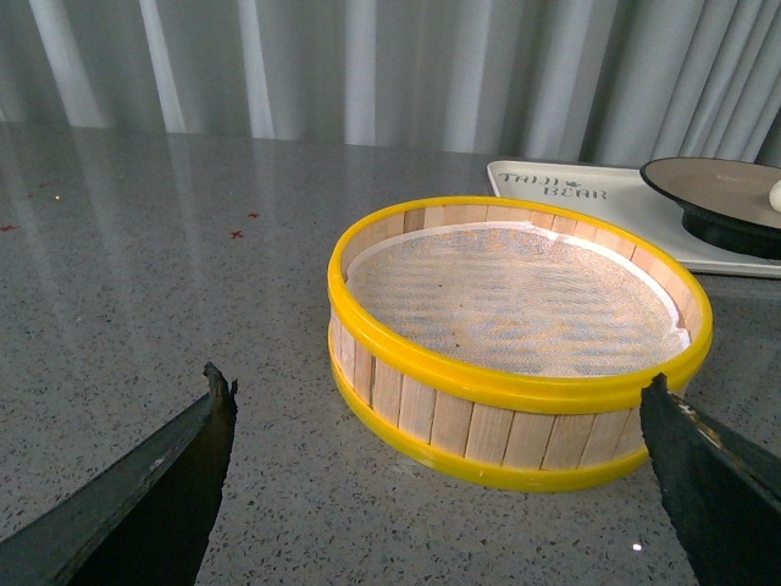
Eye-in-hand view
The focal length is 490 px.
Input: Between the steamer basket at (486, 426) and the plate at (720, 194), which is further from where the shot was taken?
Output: The plate
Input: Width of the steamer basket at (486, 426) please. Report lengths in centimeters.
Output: 17.6 centimeters
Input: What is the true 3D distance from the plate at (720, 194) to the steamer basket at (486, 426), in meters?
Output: 0.486 meters
